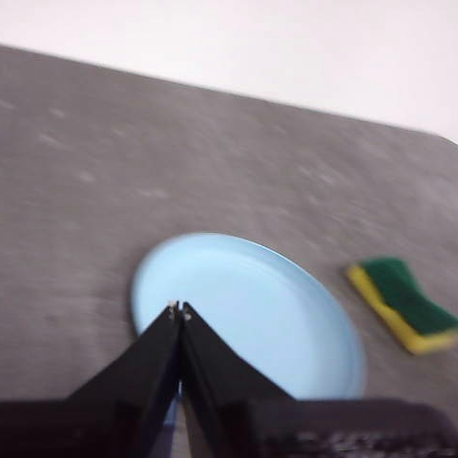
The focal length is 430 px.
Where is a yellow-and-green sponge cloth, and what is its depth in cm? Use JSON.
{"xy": [423, 326], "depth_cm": 43.4}
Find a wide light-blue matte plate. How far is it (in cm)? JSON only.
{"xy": [263, 304], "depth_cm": 40.6}
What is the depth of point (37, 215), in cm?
40.6
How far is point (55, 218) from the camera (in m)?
0.41
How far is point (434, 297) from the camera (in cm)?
52.6
